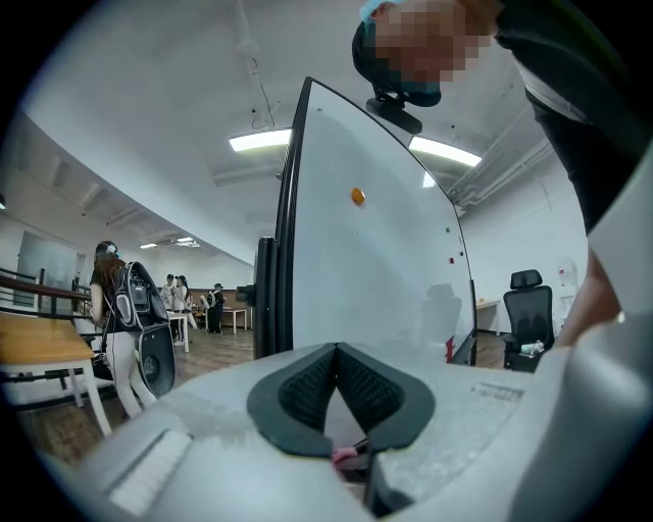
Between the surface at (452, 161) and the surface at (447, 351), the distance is 345cm.
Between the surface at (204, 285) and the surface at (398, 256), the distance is 500cm.
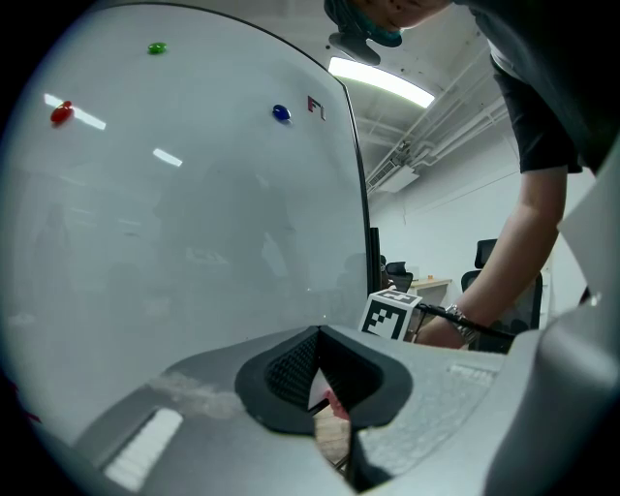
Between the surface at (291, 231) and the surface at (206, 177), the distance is 11cm.
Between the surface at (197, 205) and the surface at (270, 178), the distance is 9cm.
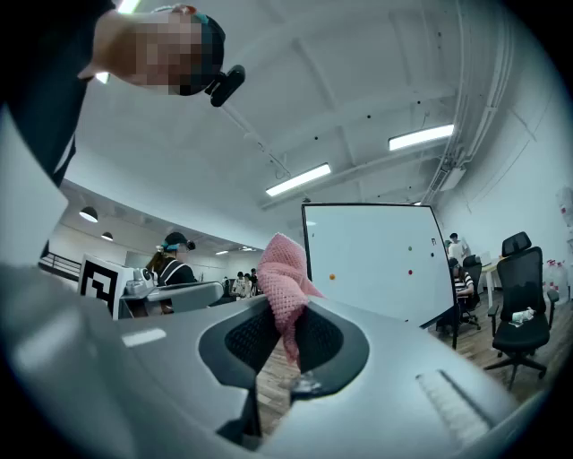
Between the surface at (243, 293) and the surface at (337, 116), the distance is 476cm.
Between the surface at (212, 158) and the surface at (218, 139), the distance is 52cm.
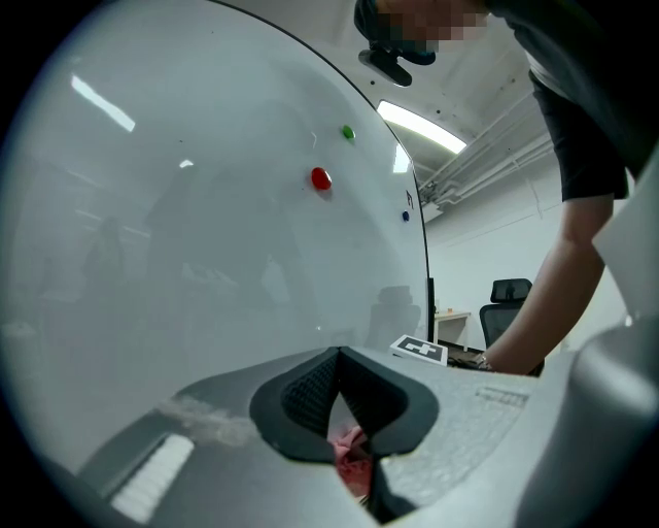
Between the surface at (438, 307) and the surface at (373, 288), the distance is 314cm.
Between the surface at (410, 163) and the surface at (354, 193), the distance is 59cm.
